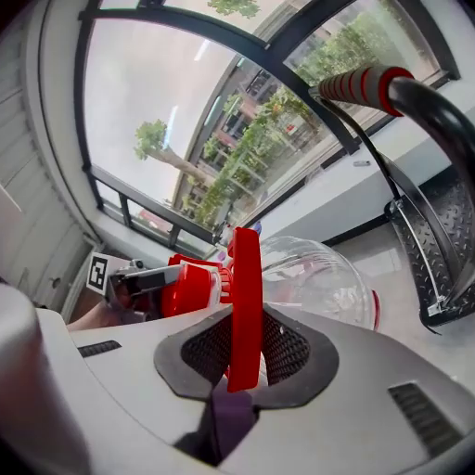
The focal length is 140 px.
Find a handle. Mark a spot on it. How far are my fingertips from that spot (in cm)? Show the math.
Where the fingertips would meet: pixel (240, 304), depth ≈ 10.7 cm
Handle: pixel (243, 306), depth ≈ 9.2 cm
Forward = object depth - fingertip depth = 9.2 - 10.7 = -1.5 cm
Right of the fingertips ≈ 0.3 cm
Down from the fingertips ≈ -0.6 cm
Distance = sqrt(forward^2 + right^2 + down^2) = sqrt((-1.5)^2 + 0.3^2 + (-0.6)^2) = 1.6 cm
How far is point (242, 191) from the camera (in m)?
1.26
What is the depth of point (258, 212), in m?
1.23
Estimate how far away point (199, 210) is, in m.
1.59
